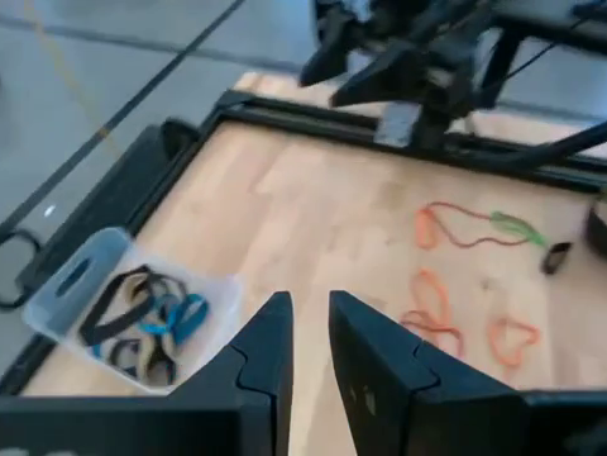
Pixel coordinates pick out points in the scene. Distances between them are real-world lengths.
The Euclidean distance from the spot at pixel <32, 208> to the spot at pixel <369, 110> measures 162cm.
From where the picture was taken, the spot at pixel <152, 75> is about 252cm away.
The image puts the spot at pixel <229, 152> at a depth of 69cm.
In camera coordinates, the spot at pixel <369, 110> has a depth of 75cm.
